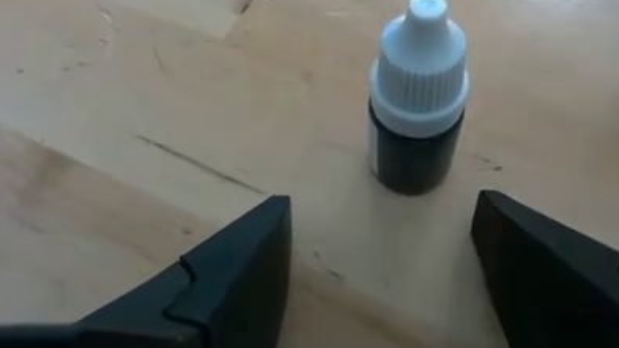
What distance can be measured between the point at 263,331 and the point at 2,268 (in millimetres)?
55

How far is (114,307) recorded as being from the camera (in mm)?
65

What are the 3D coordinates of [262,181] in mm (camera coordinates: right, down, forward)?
(-9, 1, 104)

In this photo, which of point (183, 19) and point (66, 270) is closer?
point (66, 270)

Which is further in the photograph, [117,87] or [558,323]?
[117,87]

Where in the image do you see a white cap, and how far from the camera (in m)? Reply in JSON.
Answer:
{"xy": [416, 90], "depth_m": 0.077}

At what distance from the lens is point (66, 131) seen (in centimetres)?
11.4

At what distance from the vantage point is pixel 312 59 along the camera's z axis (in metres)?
0.115

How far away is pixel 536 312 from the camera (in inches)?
3.17

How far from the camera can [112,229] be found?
0.104 metres

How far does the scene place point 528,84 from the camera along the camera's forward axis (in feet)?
0.351

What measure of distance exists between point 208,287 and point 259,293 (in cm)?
1.4

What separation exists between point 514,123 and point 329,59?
0.043 meters

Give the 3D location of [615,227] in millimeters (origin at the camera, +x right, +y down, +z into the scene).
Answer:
(57, 10, 93)

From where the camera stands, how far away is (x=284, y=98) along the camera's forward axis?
112mm

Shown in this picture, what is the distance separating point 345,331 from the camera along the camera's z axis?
91 millimetres
